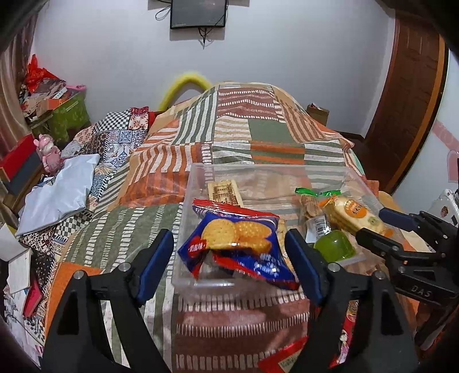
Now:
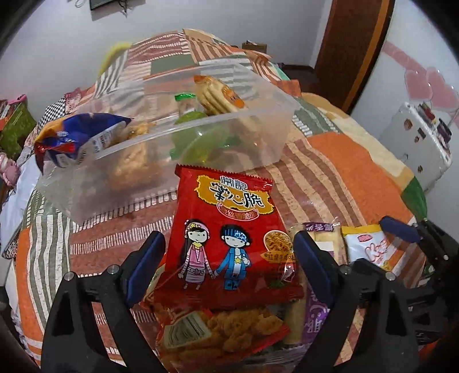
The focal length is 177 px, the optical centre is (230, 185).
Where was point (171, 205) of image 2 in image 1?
[302, 304]
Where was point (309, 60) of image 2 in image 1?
[360, 129]
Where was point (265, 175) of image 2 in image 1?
hidden
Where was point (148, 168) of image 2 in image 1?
hidden
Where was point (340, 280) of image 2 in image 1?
on the gripper
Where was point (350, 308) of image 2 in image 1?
on the gripper
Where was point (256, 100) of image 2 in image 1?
hidden
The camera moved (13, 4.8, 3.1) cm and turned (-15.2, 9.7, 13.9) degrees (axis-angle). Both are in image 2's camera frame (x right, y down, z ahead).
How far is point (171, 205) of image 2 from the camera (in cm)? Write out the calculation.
Match in image 1: (302, 304)
Lens distortion: too large to triangulate
Depth ≈ 15.9 cm
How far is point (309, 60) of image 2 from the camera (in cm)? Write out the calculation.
Match in image 1: (360, 129)
Lens distortion: too large to triangulate
Depth ≈ 168.6 cm
